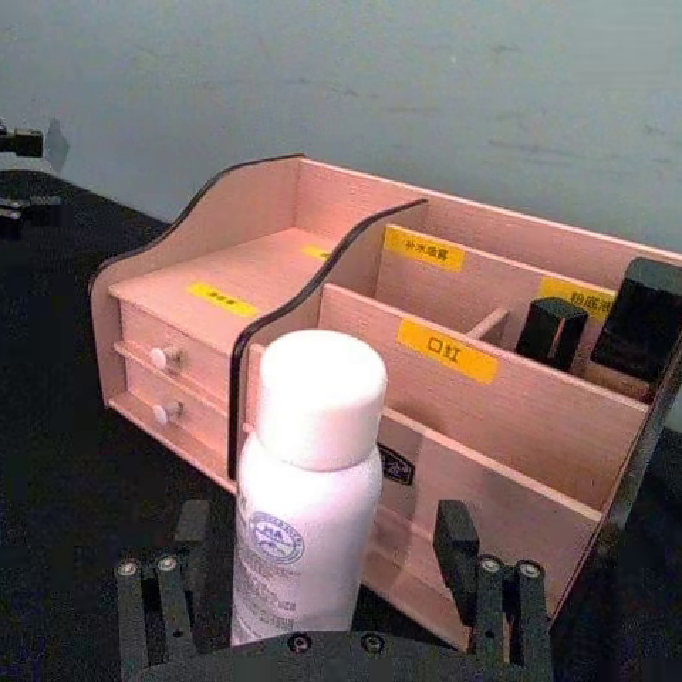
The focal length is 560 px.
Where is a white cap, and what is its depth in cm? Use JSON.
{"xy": [321, 402], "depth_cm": 14.0}
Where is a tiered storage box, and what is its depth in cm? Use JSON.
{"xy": [174, 270], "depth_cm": 34.7}
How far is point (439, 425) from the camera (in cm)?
28.0
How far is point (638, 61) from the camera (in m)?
0.335
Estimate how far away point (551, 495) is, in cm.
19.3
